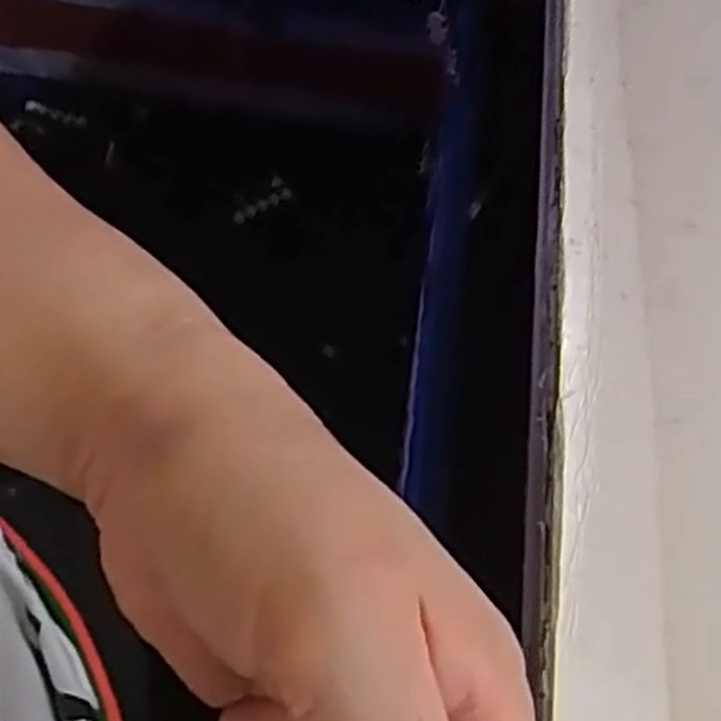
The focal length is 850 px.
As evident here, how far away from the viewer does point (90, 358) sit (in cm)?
16.7

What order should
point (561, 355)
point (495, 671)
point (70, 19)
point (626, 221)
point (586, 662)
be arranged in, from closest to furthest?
1. point (495, 671)
2. point (586, 662)
3. point (561, 355)
4. point (626, 221)
5. point (70, 19)

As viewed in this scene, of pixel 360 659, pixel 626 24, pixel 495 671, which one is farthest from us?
pixel 626 24

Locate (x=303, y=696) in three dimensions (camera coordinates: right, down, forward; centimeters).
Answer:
(-0.8, 4.8, 12.5)

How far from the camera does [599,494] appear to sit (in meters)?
0.218

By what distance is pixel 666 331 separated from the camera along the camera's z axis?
0.789ft

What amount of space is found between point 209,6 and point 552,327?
77.6 centimetres

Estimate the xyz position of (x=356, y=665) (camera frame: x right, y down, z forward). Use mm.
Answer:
(0, 42, 122)

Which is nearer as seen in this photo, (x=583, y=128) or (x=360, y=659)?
(x=360, y=659)

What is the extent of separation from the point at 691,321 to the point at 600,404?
0.039 meters

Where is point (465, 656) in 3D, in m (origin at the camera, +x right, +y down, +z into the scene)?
(0.018, 0.049, 0.146)

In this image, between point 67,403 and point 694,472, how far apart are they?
0.503 ft

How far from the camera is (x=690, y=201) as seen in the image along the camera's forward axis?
0.860 feet

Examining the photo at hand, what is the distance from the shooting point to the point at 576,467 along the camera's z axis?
0.724 feet

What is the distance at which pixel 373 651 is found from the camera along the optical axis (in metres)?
0.123

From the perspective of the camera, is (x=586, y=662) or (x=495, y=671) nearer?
(x=495, y=671)

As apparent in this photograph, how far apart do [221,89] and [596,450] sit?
0.849 m

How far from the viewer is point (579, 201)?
10.36 inches

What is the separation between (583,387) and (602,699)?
78 mm

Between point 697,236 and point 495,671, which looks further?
point 697,236

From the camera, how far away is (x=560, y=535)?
0.699ft

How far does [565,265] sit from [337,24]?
70.5cm

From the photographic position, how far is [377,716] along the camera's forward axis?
4.80 inches
